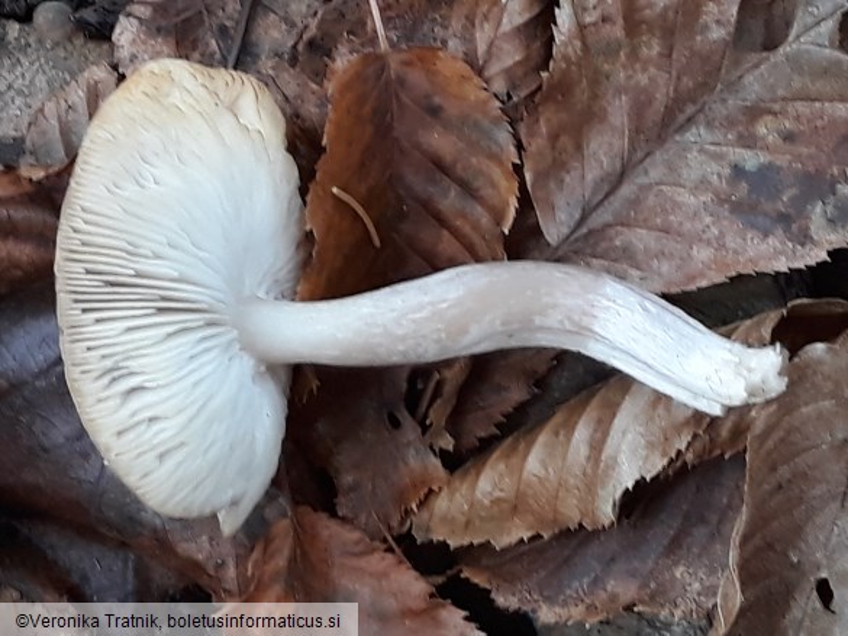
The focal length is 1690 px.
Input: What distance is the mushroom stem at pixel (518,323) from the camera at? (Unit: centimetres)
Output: Its depth is about 23.7 centimetres.
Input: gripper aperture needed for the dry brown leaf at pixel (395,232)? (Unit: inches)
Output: 1.0 inches or so.
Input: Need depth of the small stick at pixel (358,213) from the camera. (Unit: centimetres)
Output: Depth: 24.6 centimetres.
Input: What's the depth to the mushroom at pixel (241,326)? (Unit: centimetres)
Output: 23.4 centimetres from the camera.
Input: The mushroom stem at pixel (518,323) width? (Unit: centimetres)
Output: That'd be about 1.2 centimetres.
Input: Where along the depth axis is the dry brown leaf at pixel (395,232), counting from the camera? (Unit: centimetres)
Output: It's about 25.1 centimetres away.
